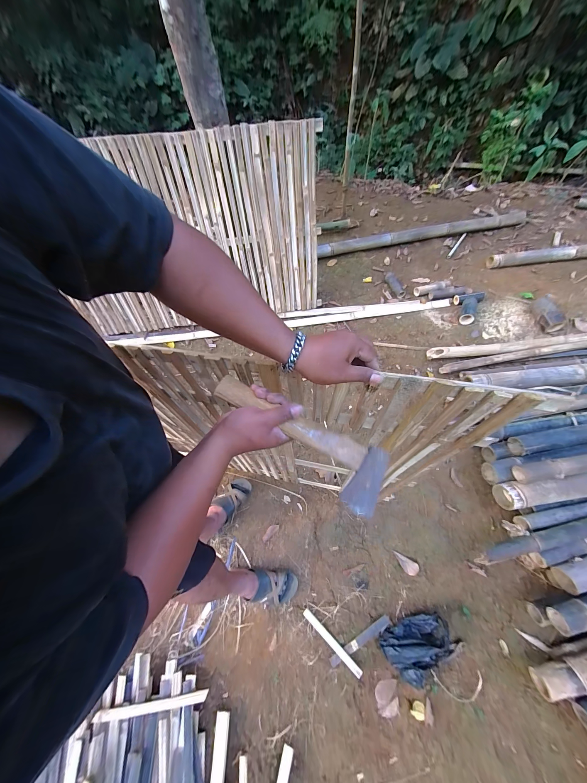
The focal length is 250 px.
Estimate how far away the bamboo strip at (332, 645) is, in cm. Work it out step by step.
Endpoints: (304, 609), (361, 678)
Actual span ≈ 31.3 cm
Span in pixels = √((361 − 304)² + (678 − 609)²) = 89 px
Distance from the camera = focal length × actual span / span in pixels = 250 × 31.3 / 89 = 87.9 cm
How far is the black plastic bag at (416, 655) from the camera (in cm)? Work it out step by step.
Endpoints: (439, 615), (394, 669)
Actual span ≈ 23.7 cm
Span in pixels = √((439 − 394)² + (669 − 615)²) = 70 px
Distance from the camera = focal length × actual span / span in pixels = 250 × 23.7 / 70 = 84.6 cm
